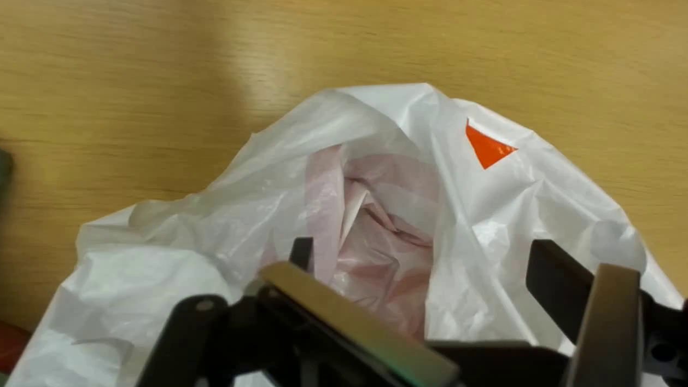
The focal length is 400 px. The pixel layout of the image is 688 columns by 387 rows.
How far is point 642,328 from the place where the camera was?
0.301 feet

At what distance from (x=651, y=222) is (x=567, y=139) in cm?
15.0

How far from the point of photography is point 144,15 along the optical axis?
0.778ft

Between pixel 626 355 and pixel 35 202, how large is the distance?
0.276 metres

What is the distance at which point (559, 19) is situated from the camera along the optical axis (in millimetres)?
344

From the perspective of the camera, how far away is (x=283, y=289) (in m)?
0.106

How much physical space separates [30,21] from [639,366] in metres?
0.296

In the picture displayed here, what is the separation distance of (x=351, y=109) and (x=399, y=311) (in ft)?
0.500

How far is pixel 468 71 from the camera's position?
1.046 ft

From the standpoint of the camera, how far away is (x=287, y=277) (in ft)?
0.357

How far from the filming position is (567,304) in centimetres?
13.5

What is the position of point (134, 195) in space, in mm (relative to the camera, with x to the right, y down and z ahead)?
(-127, 1, 245)

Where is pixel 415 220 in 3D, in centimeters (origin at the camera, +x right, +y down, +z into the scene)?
(5.0, 1.9, 27.8)

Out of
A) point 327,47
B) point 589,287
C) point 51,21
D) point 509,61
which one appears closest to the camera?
point 589,287

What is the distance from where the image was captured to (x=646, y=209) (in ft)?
1.346

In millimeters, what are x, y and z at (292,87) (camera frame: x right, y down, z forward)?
(-35, -72, 272)

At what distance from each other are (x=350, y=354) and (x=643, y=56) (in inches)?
17.58

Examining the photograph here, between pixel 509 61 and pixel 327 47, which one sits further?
pixel 509 61

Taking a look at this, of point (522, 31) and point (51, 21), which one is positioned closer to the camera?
point (51, 21)

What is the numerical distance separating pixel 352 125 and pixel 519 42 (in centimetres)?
19.5

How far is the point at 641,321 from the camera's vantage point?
0.316ft

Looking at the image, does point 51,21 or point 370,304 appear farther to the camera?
point 370,304

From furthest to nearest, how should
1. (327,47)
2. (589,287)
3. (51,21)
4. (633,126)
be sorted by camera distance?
(633,126)
(327,47)
(51,21)
(589,287)
